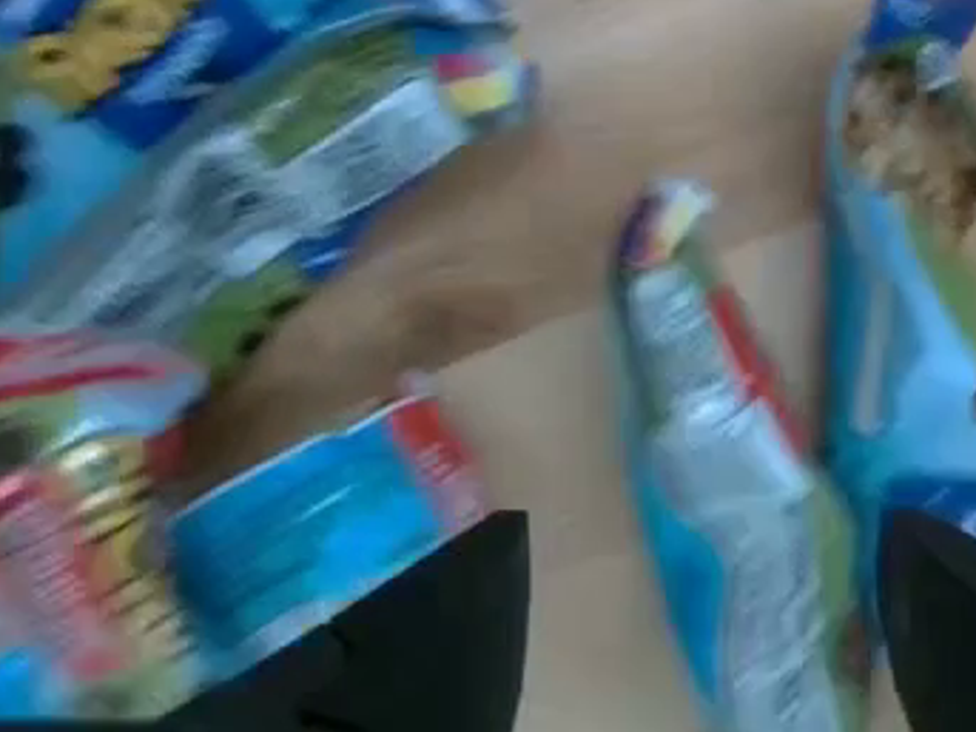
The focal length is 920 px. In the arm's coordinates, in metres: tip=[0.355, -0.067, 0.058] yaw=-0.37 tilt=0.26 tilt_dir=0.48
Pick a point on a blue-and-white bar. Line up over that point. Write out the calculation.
Blue-and-white bar: at (727, 542)
Where the gripper would land: (651, 476)
Offset right in the image ~ 0.012 m
Offset up in the image ~ -0.011 m
Image right, in the arm's axes = (cos(yaw), sin(yaw)) = (cos(-0.37), sin(-0.37)) = (0.932, -0.362)
Image up, in the arm's axes = (-sin(yaw), cos(yaw)) = (0.362, 0.932)
Move = offset right * image right + offset up * image up = 0.012 * (0.932, -0.362) + (-0.011) * (0.362, 0.932) = (0.007, -0.015) m
Goal = tip + move = (0.355, -0.067) + (0.007, -0.015) = (0.362, -0.082) m
Length of the move = sqrt(0.007**2 + (-0.015)**2) = 0.017 m
Lined up already (within 0.02 m)? 0.017 < 0.02, so yes
